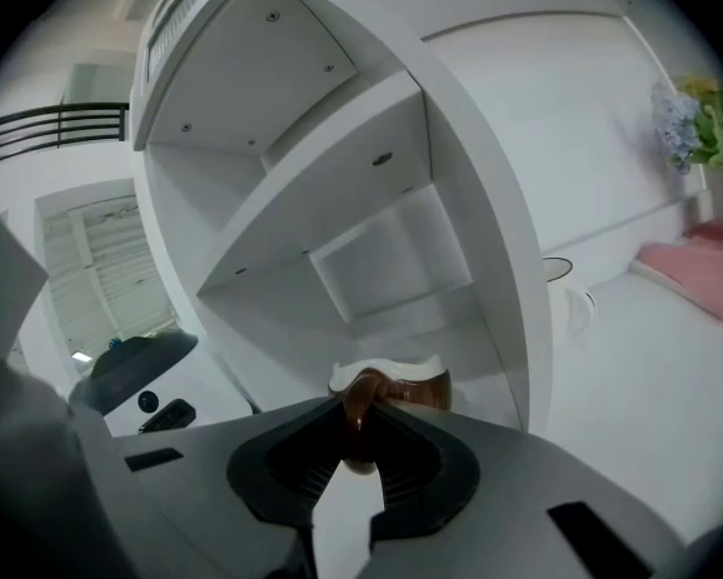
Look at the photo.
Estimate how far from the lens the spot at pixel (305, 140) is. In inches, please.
approx. 3.4in

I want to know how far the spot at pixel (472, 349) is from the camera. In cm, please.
approx. 22.8cm

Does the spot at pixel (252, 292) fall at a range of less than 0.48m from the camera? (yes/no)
yes

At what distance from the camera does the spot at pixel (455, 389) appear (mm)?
approx. 188mm

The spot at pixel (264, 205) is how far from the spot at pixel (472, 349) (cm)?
approx. 27.9cm

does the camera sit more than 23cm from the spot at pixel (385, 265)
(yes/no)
yes

